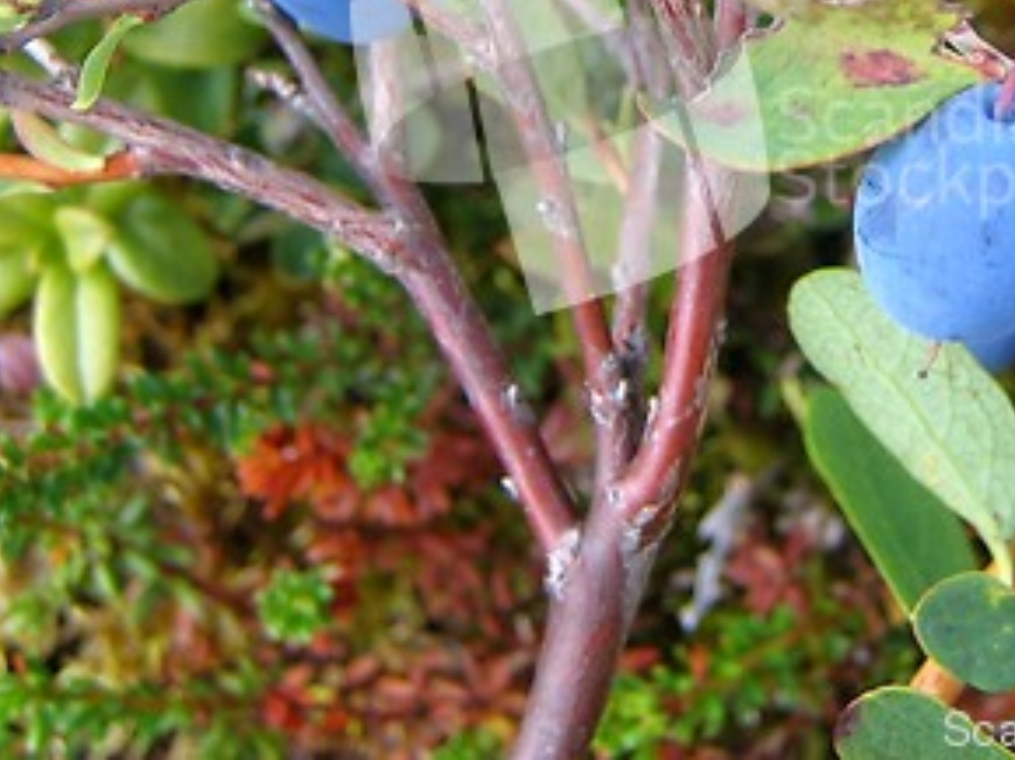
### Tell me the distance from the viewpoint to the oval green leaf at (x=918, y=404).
12.3 cm

